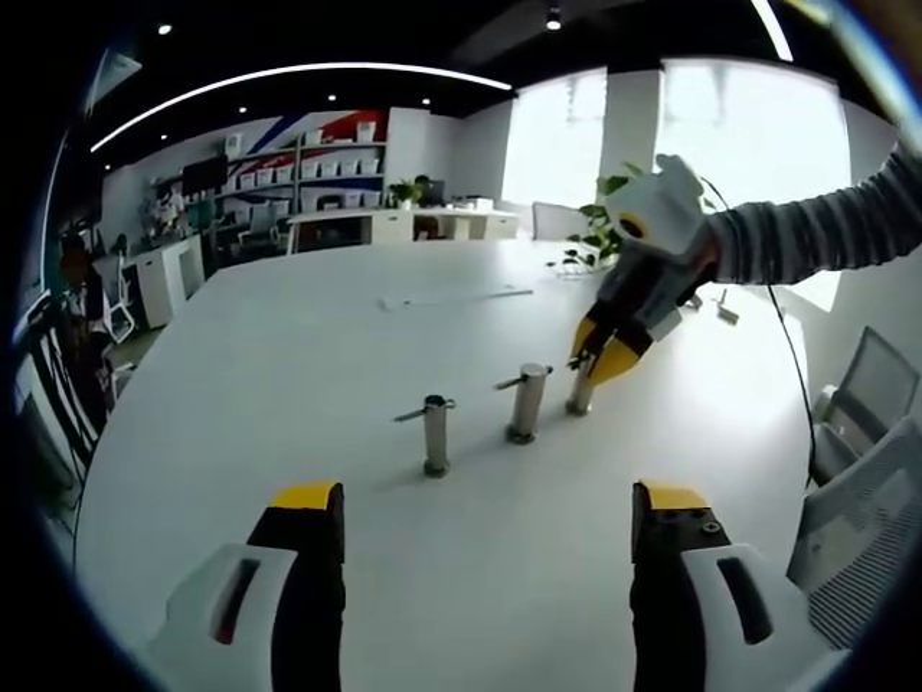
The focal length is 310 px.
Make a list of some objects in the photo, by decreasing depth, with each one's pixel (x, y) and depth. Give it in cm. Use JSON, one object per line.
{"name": "white storage bin", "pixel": [369, 199], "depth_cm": 416.8}
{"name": "white storage bin", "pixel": [368, 167], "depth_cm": 394.5}
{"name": "white storage bin", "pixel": [350, 167], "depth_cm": 379.4}
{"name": "white storage bin", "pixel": [329, 169], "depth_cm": 363.5}
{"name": "white storage bin", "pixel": [365, 131], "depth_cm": 363.2}
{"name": "white storage bin", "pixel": [283, 208], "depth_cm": 348.9}
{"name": "white storage bin", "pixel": [309, 169], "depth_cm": 348.1}
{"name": "white storage bin", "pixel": [284, 173], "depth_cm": 331.2}
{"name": "green potted plant", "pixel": [406, 193], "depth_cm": 284.6}
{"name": "white cabinet", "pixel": [388, 227], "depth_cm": 252.3}
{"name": "white desk", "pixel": [378, 225], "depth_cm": 248.1}
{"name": "gray mesh chair", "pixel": [551, 222], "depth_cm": 160.9}

